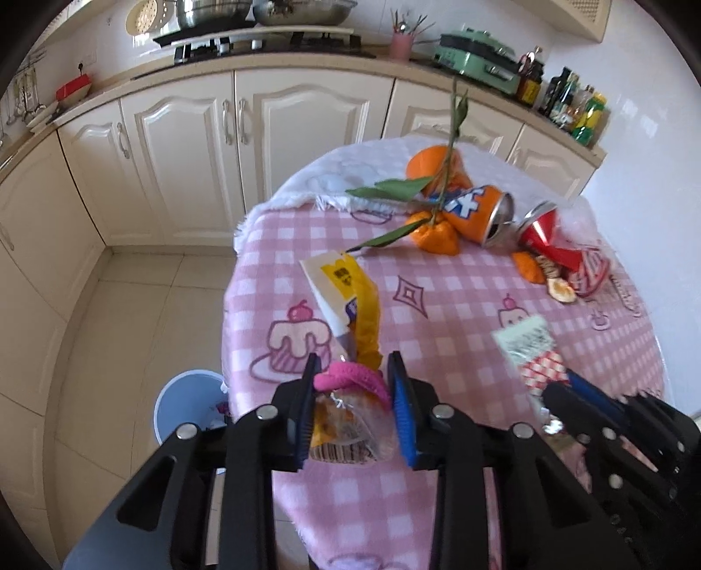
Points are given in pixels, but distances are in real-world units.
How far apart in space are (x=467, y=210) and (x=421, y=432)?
17.3 centimetres

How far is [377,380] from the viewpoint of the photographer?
103 mm

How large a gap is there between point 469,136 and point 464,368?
742mm

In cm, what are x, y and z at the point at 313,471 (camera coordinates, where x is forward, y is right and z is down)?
(10.8, -1.9, 8.6)

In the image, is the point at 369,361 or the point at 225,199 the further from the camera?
the point at 225,199

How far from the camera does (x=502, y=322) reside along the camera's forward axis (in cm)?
17.8

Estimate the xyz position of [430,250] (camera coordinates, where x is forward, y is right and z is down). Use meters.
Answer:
(0.208, 0.062, -0.034)

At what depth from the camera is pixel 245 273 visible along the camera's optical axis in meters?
0.169

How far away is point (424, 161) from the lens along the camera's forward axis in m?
0.211

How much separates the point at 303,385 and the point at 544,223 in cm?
23.5

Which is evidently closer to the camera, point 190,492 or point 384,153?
point 190,492

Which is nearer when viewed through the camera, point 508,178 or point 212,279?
point 508,178

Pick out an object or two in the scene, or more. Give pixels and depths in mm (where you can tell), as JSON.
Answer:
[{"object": "pale blue bin", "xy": [188, 404], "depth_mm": 585}, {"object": "pink ring", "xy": [346, 377]}, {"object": "pink checked cloth", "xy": [437, 307], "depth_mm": 177}]

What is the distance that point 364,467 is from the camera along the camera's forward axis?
4.43 inches

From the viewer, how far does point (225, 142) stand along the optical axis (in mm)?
632

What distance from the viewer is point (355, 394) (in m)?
0.098

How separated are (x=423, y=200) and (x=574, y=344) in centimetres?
18.7

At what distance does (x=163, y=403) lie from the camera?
18.98 inches
